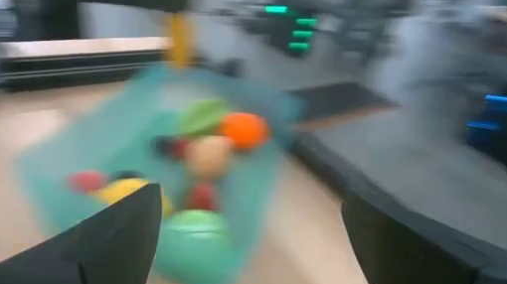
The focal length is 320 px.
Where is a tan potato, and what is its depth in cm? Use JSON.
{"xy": [210, 150], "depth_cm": 34.0}
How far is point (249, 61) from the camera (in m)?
2.86
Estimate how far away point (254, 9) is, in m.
3.74
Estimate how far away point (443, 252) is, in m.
0.06
